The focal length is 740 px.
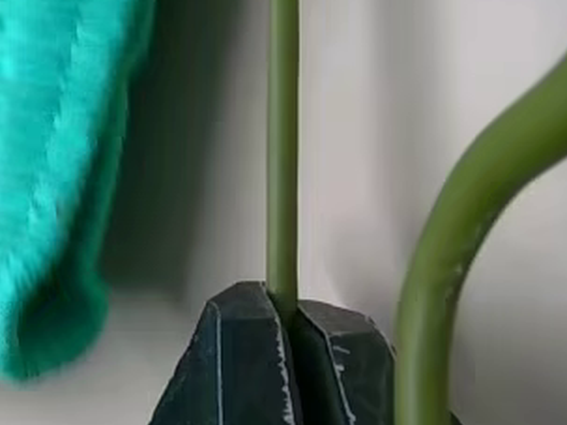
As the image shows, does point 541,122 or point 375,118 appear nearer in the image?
point 541,122

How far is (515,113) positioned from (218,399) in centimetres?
3.4

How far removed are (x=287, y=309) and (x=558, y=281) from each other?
0.118ft

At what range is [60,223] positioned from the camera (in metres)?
0.110

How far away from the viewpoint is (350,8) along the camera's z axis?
0.368ft

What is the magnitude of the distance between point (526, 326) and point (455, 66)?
0.120 feet

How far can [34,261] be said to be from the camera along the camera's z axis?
0.110 m

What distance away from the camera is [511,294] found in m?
0.101

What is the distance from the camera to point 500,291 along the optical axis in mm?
102

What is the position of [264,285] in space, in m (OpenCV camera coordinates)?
(-0.002, 0.010, 0.098)

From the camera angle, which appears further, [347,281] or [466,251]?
[347,281]

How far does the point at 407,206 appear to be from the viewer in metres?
0.109

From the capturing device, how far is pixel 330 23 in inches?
4.47

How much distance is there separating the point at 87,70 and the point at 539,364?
76 millimetres

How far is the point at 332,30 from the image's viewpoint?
114mm

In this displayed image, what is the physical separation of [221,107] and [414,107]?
30mm

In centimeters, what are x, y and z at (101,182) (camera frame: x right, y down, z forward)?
(-2.8, -0.5, 11.3)

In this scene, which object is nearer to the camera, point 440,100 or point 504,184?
point 504,184

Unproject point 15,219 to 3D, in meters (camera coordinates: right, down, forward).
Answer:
(-0.041, 0.001, 0.111)

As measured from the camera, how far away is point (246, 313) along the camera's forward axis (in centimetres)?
7.7
